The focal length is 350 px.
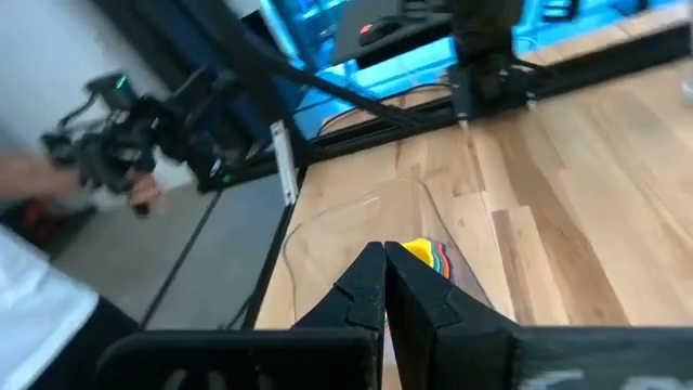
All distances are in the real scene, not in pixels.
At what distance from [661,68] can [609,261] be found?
363 millimetres

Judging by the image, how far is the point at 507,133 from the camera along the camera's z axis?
0.543m

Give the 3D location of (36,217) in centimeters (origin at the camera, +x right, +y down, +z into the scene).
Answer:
(-328.4, 21.0, 361.8)

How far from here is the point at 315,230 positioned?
559mm

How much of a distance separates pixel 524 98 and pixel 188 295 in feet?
6.612

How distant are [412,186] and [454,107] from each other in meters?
0.179

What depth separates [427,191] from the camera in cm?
52.1

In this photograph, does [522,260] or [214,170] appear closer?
[522,260]

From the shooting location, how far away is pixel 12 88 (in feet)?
9.348

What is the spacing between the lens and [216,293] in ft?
6.266

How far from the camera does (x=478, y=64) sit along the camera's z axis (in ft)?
1.807

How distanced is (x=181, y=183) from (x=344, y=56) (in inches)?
114.09

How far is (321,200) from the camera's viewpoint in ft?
2.005

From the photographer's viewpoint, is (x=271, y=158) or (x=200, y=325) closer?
(x=271, y=158)

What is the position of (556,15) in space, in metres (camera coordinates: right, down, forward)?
(0.219, -0.194, 0.372)

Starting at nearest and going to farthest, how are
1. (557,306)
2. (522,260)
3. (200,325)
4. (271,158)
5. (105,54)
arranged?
(557,306) → (522,260) → (271,158) → (200,325) → (105,54)

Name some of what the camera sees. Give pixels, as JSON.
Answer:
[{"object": "cups", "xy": [427, 257]}]

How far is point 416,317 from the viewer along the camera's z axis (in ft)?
0.230
